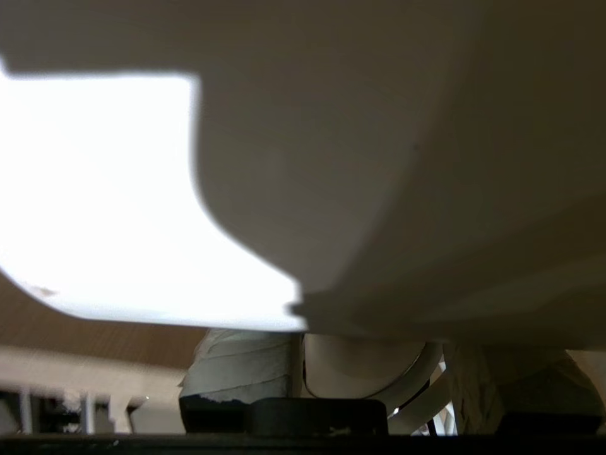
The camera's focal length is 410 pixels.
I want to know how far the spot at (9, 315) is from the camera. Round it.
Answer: about 0.33 metres
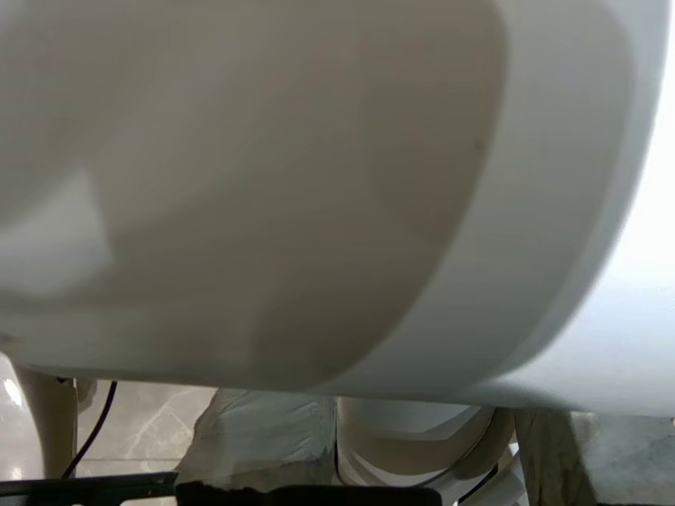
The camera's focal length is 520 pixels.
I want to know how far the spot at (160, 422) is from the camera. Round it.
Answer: about 0.91 metres
